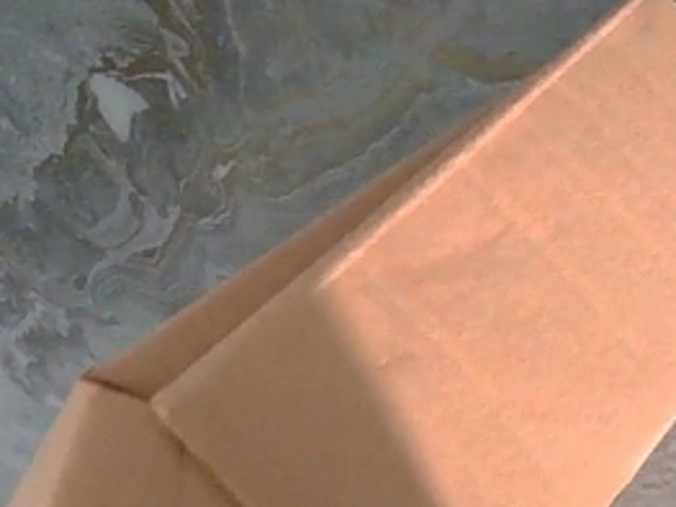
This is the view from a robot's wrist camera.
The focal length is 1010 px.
- Can you tell how much farther the camera is from point x=366, y=86 than from the box @ x=494, y=325?
A. 143 mm
B. 85 mm
- B
- Does point x=78, y=312 sit beyond the 160 mm mark from the camera?
A. No
B. Yes
- B
- Tell which is farther away: point x=152, y=384 or point x=245, y=14.
A. point x=245, y=14
B. point x=152, y=384
- A
- what depth is point x=327, y=353 at
A. 106 mm
B. 26 mm
C. 53 mm
- A
- Report the depth value at point x=569, y=91.
A. 919 mm
B. 134 mm
C. 255 mm
D. 484 mm
- B
